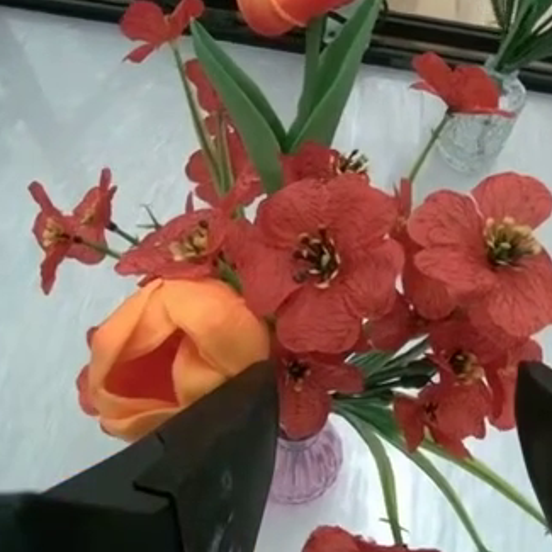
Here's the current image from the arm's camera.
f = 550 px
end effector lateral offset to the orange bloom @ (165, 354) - 0.042 metres left
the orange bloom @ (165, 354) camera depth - 0.094 metres
